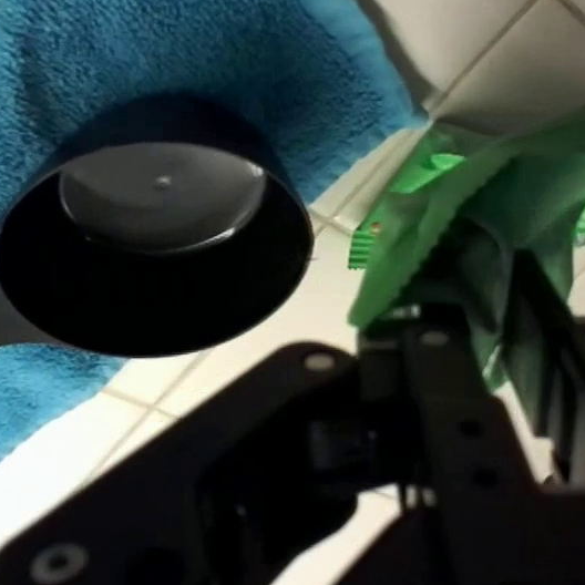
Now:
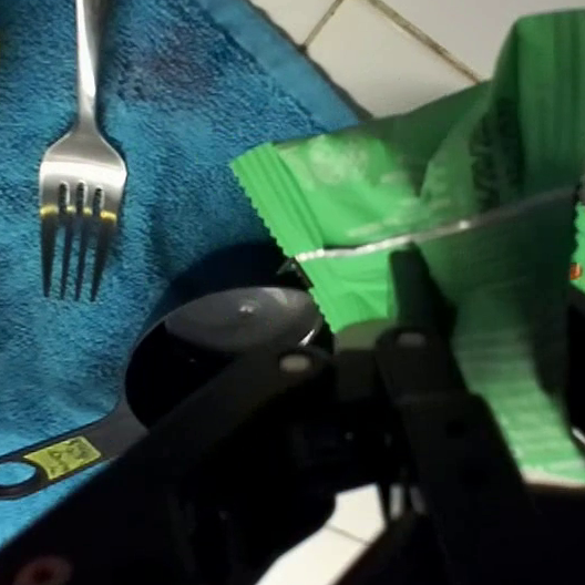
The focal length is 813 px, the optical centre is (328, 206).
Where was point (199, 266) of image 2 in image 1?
[94, 124]
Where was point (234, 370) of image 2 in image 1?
on the gripper
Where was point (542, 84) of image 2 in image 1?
out of view
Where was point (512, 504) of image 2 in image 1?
on the gripper
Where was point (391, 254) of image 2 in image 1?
moved
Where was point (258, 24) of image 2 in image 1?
out of view
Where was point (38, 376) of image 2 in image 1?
out of view
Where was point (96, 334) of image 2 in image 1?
out of view
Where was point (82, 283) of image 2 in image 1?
out of view
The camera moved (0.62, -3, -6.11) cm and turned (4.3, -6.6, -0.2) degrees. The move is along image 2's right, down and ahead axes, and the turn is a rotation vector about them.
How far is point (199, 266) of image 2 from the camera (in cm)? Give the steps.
In image 1: (94, 124)
Lens distortion: small
Without the rotation = (94, 124) rotated by (-4.3, 6.6, 0.2) degrees = (194, 186)
Shift in y = 186 − 266 = -80 px
Pixels from centre = 186 − 206 = -20 px
Depth = (focal length × move down − pixels from centre × move ahead) ÷ shift = (813 × (-3) − (-20) × (-6.11)) ÷ (-80) = (-2439 − 122.2) ÷ (-80) = -2561.2 ÷ (-80) = 32.0 cm
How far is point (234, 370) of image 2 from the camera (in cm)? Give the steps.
In image 1: it moves with the camera, so can't triangulate
Depth ≈ 11.9 cm
